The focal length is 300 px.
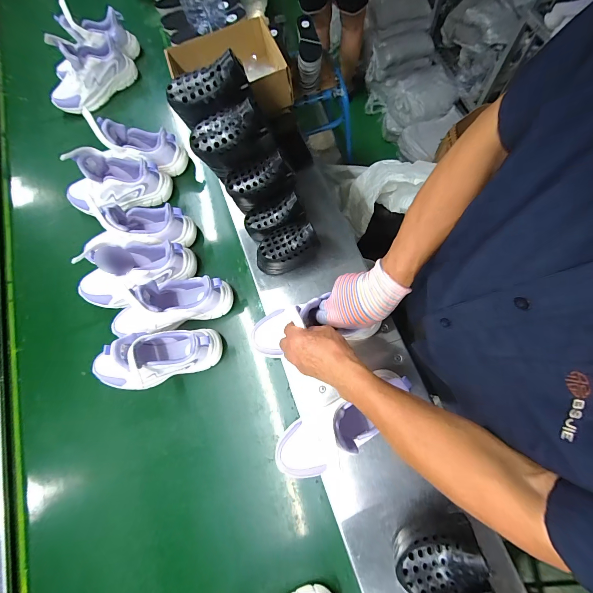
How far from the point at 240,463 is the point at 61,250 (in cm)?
66.5

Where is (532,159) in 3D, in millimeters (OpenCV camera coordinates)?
(194, -113, 233)

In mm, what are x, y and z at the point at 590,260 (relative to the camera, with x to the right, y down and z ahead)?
(185, -23, 179)

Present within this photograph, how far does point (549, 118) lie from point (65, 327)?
0.893 meters

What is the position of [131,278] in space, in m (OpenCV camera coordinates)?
(-0.339, -0.040, 0.632)

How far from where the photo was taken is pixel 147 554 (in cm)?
56.0

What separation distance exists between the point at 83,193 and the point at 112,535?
28.41 inches

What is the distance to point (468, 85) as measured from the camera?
1.326 metres

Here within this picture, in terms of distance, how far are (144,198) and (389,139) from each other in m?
1.342

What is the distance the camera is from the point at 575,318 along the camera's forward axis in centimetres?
20.1

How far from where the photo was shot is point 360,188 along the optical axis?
1.046m

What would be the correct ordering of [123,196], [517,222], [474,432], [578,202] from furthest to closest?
[123,196], [474,432], [517,222], [578,202]

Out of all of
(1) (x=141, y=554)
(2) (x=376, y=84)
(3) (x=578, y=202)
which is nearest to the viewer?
(3) (x=578, y=202)

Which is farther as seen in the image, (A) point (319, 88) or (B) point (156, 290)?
(A) point (319, 88)

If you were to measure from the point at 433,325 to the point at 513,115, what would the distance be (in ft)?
0.768

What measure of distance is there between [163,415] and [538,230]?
2.209 feet

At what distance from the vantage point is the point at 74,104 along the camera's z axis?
86.5 cm

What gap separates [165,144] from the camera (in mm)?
719

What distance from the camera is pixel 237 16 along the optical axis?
0.763 metres

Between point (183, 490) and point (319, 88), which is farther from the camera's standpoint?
point (319, 88)

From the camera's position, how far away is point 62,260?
2.464ft

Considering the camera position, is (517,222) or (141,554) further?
(141,554)

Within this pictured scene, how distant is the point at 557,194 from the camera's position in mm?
199
